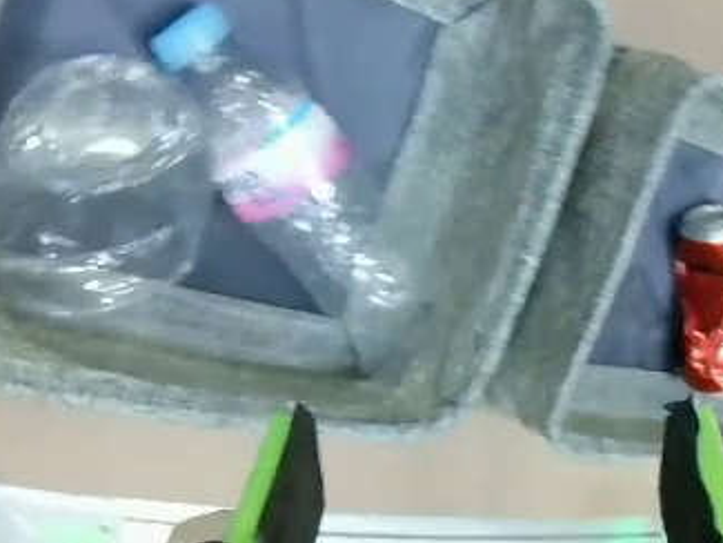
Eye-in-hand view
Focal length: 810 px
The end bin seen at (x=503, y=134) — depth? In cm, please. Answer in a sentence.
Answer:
I'd estimate 38.2 centimetres.
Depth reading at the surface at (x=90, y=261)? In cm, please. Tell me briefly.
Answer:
Looks like 36.0 centimetres.
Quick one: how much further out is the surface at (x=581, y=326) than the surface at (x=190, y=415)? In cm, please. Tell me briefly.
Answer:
Close to 7.4 centimetres.
